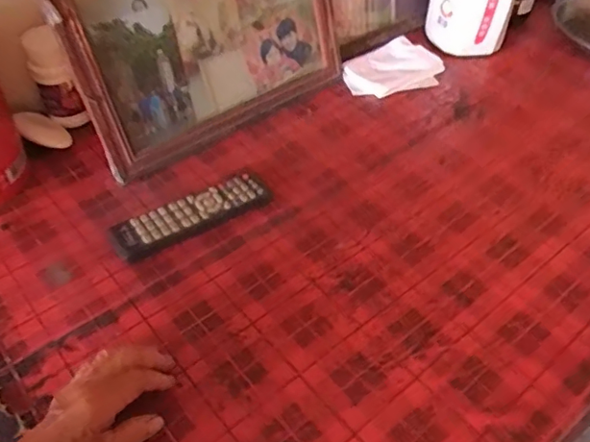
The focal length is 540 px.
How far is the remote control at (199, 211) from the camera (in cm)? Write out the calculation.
Opposite edges: (114, 249), (266, 185)
Physical span across the view ≈ 18.3 cm
Apparent span = √((266 − 114)² + (249 − 185)²) = 165 px
Depth = focal length × physical span ÷ apparent span = 540 × 18.3 ÷ 165 = 59.9 cm
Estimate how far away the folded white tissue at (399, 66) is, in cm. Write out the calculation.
Opposite edges: (343, 80), (440, 58)
Physical span across the view ≈ 15.5 cm
Apparent span = √((440 − 343)² + (80 − 58)²) = 99 px
Depth = focal length × physical span ÷ apparent span = 540 × 15.5 ÷ 99 = 84.5 cm
